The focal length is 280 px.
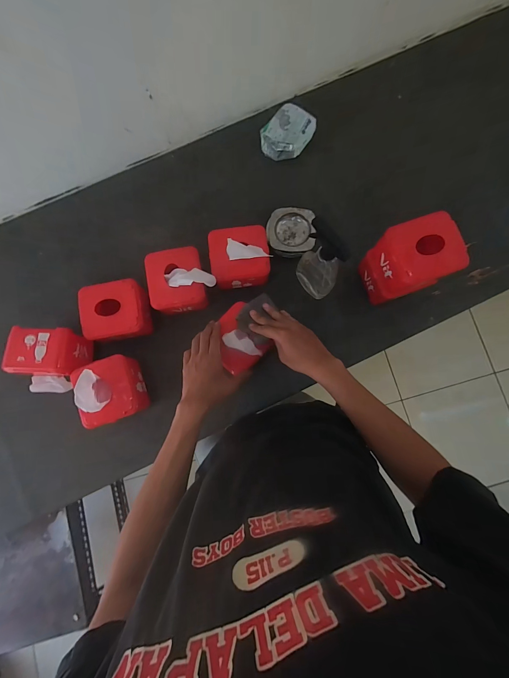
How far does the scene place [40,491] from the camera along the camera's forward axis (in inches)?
25.87

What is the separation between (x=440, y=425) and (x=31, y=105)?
2015 millimetres

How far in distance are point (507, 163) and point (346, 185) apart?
385 millimetres

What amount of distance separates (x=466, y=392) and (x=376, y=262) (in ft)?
4.193

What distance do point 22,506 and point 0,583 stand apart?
61.7cm

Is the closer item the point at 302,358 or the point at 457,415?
the point at 302,358

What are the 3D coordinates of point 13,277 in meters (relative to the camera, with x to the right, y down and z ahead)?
(-0.596, -0.152, 0.698)

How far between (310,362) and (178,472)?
10.81 inches

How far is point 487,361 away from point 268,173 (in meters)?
1.386

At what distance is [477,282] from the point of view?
0.675 meters

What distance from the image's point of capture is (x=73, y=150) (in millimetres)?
675

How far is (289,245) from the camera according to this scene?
680 millimetres

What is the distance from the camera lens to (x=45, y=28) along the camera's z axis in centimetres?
53.9

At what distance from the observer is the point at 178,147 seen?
0.736 meters

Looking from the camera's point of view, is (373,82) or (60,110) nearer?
(60,110)

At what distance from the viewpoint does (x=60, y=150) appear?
66.6cm

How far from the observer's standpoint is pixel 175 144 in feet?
2.396

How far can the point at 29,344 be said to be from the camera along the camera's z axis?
55.6cm

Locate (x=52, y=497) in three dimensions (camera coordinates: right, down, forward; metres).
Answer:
(-0.477, 0.375, 0.669)

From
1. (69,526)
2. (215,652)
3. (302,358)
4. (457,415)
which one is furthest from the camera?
(457,415)

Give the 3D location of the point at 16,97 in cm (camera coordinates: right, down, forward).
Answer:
(-48.7, -49.6, 58.0)

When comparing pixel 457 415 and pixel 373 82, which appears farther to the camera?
pixel 457 415

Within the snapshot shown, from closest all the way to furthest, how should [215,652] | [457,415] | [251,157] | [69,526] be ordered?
1. [215,652]
2. [251,157]
3. [69,526]
4. [457,415]
